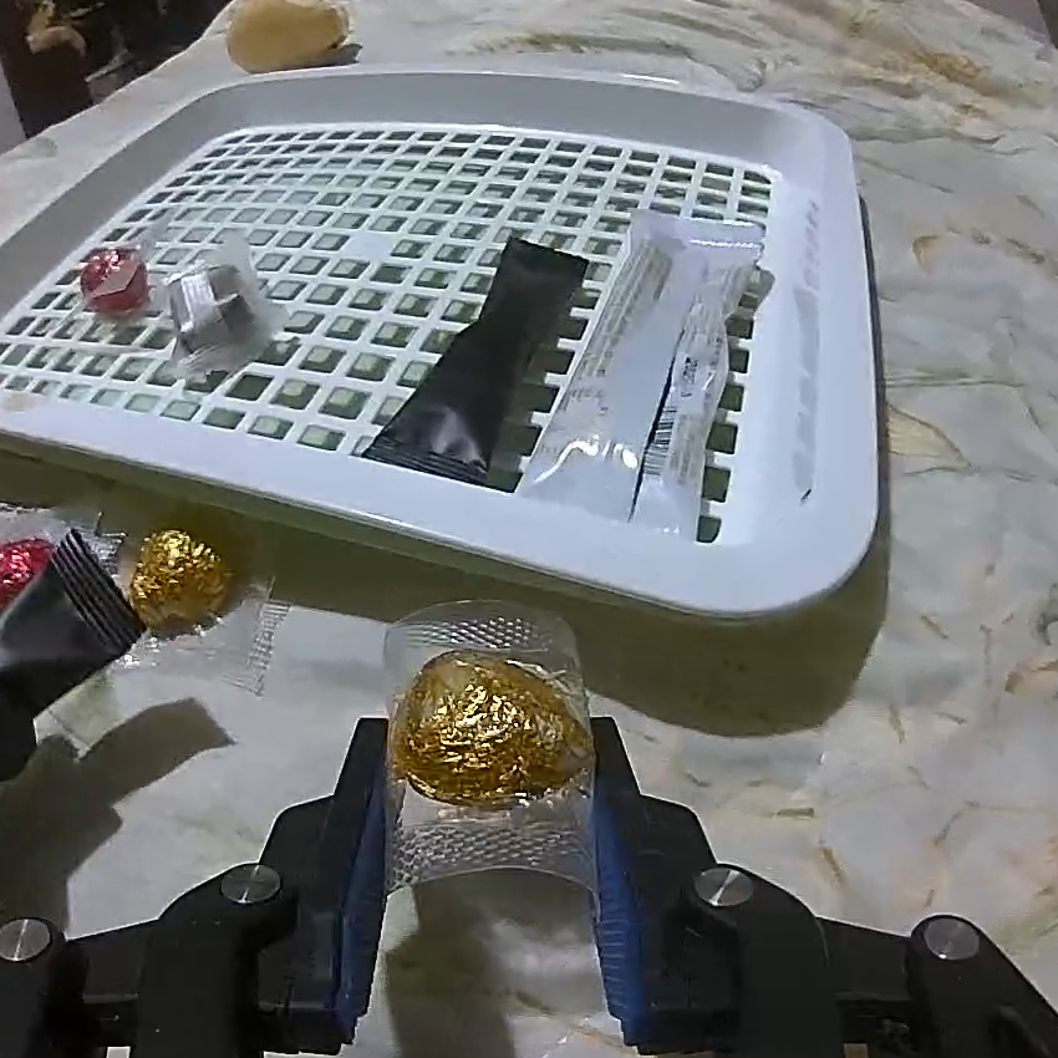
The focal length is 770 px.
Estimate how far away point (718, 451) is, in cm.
18.0
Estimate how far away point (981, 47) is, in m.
0.370
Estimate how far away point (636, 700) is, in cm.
14.8
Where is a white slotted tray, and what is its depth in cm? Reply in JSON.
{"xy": [375, 192], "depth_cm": 27.5}
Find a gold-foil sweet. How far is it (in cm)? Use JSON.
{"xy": [486, 732], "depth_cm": 10.1}
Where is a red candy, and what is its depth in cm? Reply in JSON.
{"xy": [9, 563], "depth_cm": 16.4}
